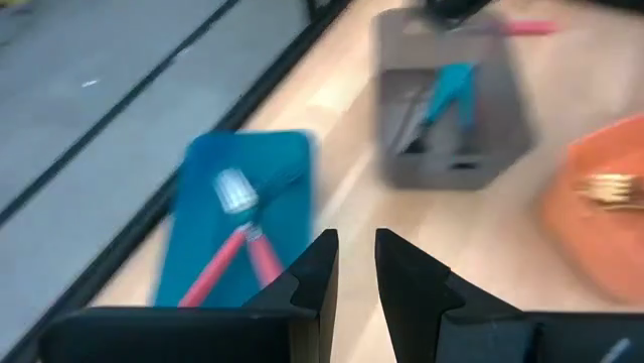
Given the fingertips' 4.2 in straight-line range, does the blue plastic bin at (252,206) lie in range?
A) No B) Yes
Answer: A) No
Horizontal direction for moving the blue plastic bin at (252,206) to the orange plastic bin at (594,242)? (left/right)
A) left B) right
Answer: B) right
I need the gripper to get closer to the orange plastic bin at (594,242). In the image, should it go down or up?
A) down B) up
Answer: A) down
